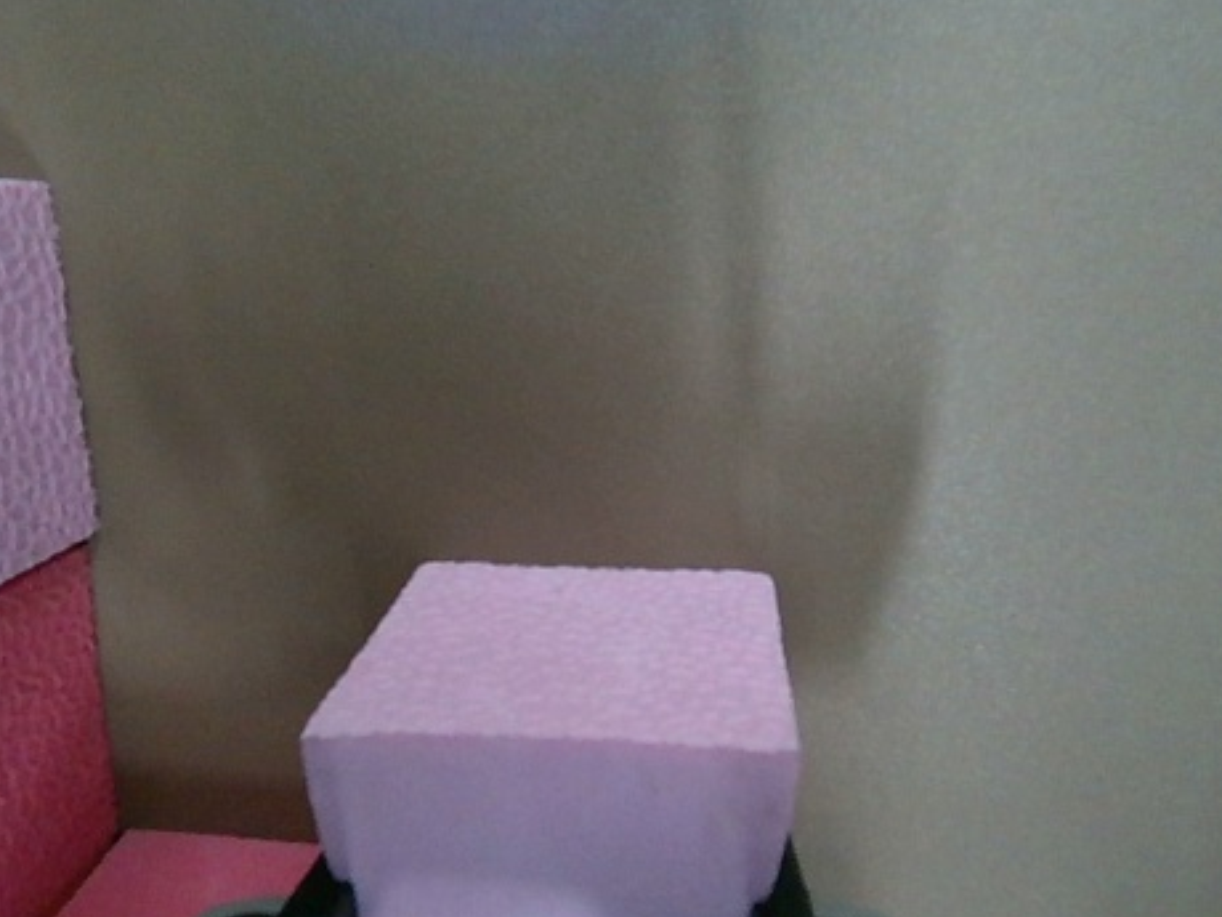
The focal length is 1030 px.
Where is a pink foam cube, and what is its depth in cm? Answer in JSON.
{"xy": [551, 758], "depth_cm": 11.6}
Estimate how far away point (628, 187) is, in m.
0.15
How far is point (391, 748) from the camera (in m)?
0.12
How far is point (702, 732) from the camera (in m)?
0.12
